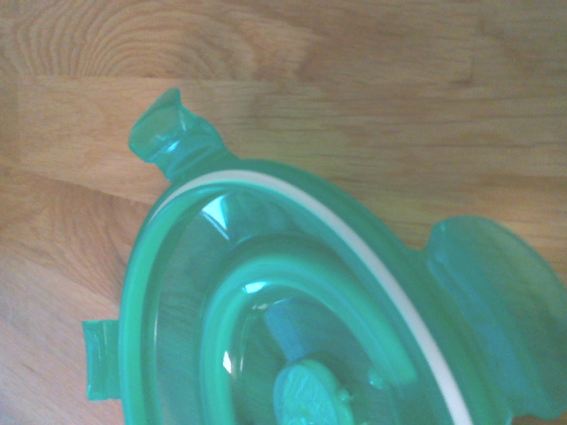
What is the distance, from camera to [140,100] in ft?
0.71

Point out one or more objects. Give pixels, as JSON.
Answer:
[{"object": "lid", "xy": [292, 310]}]

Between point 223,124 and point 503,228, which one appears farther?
point 223,124

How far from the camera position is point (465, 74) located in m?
0.13

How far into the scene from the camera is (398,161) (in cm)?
14.5

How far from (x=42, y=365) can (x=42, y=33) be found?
7.12 inches

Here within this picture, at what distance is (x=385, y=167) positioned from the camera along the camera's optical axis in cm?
14.7

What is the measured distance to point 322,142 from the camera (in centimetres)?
16.0

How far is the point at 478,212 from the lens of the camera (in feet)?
0.43

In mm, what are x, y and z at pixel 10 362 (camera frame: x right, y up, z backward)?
(-171, -97, -338)

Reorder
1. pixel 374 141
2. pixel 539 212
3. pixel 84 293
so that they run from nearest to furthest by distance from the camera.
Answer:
pixel 539 212
pixel 374 141
pixel 84 293

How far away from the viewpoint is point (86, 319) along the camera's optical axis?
0.27 meters

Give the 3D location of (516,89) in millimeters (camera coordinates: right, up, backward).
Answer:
(53, 27, -123)

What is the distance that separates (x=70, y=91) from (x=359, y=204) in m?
0.16

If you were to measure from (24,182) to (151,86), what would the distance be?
0.13m

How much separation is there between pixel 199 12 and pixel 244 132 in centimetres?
4.6

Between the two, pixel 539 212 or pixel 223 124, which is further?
pixel 223 124

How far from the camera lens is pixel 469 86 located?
0.13 metres
